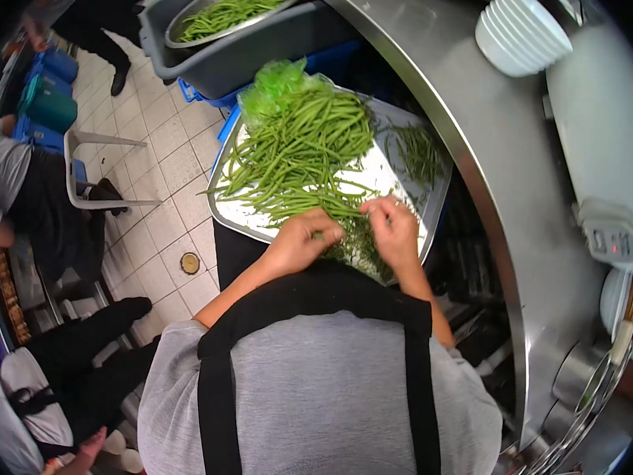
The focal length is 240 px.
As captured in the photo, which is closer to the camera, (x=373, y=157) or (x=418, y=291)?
(x=418, y=291)

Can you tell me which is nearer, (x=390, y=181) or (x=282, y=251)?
(x=282, y=251)

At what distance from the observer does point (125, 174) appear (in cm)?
99.5

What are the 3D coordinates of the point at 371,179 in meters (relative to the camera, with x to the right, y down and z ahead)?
(0.109, -0.115, 0.469)

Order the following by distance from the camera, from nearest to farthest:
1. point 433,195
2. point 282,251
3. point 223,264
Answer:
point 282,251
point 433,195
point 223,264

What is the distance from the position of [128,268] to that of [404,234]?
133.6 cm

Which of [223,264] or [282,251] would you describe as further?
[223,264]

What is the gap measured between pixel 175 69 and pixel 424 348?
1.699ft

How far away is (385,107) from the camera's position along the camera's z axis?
46.4 cm

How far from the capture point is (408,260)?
322mm

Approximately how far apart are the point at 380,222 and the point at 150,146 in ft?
4.169

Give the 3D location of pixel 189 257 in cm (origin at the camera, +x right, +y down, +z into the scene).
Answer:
(-60.3, 8.8, 103.7)

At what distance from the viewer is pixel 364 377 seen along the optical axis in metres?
0.182

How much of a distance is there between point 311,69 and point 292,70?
0.105 meters

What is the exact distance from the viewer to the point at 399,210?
0.319m

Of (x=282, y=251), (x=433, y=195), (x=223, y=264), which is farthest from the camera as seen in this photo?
(x=223, y=264)

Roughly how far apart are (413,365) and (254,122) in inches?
18.40

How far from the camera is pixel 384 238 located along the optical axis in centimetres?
31.7

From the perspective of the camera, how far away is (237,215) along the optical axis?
0.463 m

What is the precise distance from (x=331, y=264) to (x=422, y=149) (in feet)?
1.028

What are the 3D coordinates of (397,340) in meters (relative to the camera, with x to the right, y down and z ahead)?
(0.081, 0.102, 0.217)

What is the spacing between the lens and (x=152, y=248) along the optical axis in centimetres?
101.4

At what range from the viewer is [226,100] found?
461mm
